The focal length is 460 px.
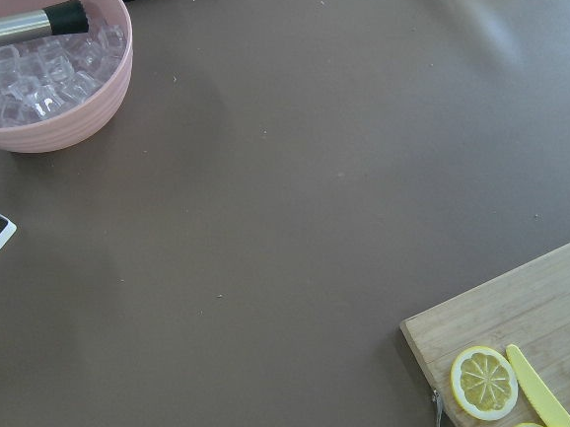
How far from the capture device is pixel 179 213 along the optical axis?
45.0 cm

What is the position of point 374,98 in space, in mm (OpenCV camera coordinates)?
(102, -132, 528)

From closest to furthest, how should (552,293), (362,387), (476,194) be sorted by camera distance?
(362,387) < (552,293) < (476,194)

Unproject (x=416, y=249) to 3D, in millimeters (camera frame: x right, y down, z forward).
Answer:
(130, 35, 456)

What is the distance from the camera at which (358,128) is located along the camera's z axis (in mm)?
509

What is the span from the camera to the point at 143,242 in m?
0.43

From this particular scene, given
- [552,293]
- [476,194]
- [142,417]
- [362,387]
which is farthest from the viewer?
[476,194]

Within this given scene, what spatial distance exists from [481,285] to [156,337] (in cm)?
30.1

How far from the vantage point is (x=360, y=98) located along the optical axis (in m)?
0.53

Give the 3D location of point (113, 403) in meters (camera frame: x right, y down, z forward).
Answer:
(-0.142, 0.158, 0.375)

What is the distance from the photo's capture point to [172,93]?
0.51m

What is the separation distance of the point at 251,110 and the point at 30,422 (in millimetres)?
359

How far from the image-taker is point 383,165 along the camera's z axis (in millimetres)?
492

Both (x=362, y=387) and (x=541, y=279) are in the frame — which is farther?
(x=541, y=279)

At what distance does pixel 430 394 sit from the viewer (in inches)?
15.76

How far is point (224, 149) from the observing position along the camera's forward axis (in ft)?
1.59

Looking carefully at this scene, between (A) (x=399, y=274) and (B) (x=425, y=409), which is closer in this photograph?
(B) (x=425, y=409)

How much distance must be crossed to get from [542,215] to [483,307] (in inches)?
5.40

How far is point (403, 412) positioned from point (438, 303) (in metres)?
0.10

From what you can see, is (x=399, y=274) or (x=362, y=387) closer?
(x=362, y=387)

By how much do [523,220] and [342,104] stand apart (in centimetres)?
22.7

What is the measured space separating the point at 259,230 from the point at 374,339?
148 millimetres

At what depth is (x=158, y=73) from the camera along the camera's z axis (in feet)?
1.70
